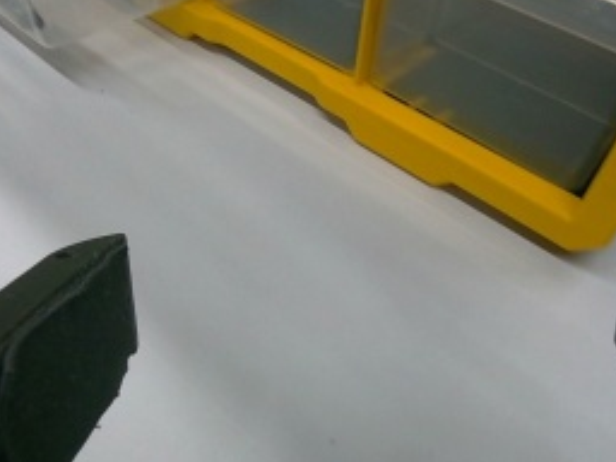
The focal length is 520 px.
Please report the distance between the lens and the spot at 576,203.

Looking through the camera, the spot at 576,203 is about 8.1 in away.

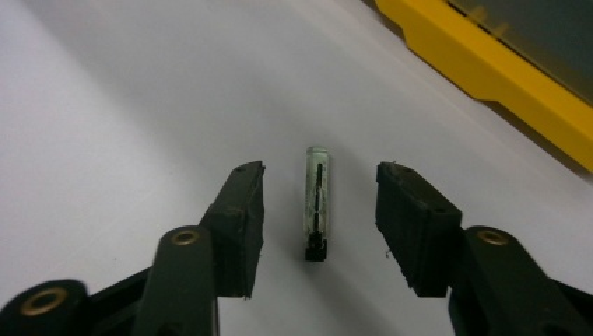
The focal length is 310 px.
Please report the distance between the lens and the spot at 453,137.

Looking through the camera, the spot at 453,137 is about 6.2 in away.

